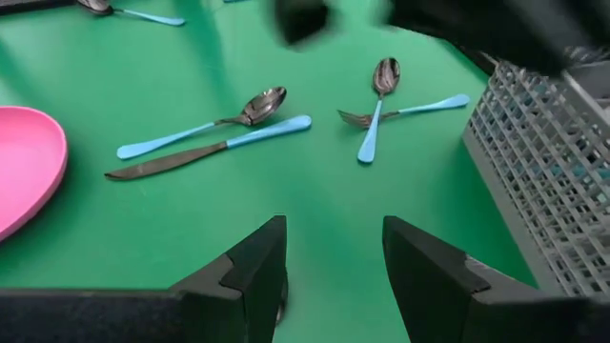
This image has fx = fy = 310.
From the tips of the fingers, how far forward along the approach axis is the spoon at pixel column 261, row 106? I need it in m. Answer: Approx. 0.267 m
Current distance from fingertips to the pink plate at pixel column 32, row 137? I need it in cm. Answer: Approx. 39.5 cm
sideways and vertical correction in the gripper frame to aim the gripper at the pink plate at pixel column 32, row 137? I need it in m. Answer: Left 0.316 m, then down 0.028 m
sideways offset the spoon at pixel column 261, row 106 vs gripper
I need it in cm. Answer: Left 6.3 cm
